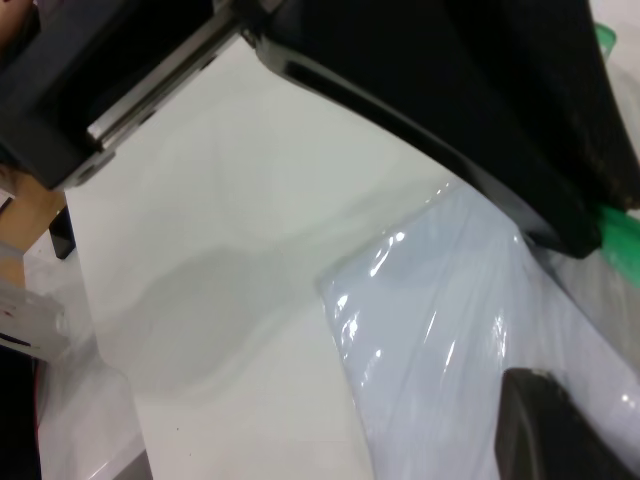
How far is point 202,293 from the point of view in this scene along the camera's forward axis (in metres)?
0.498

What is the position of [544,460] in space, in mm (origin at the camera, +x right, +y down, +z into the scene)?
(34, 32, 92)

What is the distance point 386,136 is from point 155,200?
0.878 ft

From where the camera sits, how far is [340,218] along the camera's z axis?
44.0cm

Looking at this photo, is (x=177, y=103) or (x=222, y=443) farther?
(x=177, y=103)

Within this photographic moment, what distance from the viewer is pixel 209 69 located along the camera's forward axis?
0.663 m

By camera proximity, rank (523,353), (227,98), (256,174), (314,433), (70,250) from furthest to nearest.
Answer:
1. (70,250)
2. (227,98)
3. (256,174)
4. (314,433)
5. (523,353)

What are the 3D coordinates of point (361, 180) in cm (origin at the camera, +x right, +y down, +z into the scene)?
(3.4, -4.7, 44.5)

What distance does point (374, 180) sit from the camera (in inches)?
17.17

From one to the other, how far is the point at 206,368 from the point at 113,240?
0.232 m

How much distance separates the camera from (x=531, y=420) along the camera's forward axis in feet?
0.336

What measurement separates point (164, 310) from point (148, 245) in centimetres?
8.7

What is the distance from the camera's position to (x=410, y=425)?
11.76 inches

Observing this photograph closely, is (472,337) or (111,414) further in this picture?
(111,414)

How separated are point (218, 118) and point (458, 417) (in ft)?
1.358

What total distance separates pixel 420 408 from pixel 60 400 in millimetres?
976

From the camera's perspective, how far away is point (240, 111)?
0.587 m

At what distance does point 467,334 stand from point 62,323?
1.102 m

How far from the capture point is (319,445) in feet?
1.201

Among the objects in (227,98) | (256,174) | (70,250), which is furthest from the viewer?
(70,250)

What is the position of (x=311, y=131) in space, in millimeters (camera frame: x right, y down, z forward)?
(-3, -95, 506)

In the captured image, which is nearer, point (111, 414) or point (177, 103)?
point (177, 103)

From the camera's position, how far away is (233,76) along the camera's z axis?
0.625 metres
